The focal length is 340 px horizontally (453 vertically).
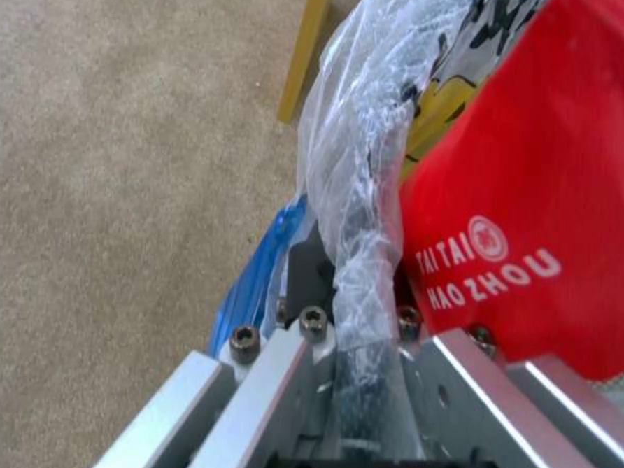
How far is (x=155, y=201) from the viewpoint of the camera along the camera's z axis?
0.485 m

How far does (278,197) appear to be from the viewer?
560 mm

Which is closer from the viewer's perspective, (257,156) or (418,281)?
(418,281)

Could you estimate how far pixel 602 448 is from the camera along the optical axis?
0.065 meters

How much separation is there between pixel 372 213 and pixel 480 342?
0.044m

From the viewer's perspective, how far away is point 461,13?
0.352ft

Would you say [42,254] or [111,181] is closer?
[42,254]

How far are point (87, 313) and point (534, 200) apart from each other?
450mm

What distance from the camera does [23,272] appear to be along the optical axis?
0.392m

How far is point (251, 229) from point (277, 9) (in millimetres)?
465

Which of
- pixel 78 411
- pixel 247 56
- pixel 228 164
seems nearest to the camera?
pixel 78 411

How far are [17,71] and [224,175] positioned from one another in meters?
0.323

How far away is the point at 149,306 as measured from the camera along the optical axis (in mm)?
422

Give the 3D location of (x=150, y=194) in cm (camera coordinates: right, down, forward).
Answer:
(-23.0, -4.2, 48.7)

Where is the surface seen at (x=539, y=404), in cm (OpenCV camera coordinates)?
(5.2, 2.9, 7.8)

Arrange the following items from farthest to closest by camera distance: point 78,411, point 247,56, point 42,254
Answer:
1. point 247,56
2. point 42,254
3. point 78,411

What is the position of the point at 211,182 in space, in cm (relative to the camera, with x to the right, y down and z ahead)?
(-15.4, -5.9, 52.9)

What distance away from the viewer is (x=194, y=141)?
1.812 feet

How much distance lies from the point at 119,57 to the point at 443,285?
63.5 centimetres

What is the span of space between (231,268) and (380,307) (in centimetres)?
40.5

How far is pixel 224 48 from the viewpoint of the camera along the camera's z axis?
670 mm

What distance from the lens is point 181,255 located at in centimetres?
46.4

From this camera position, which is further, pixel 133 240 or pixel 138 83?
pixel 138 83
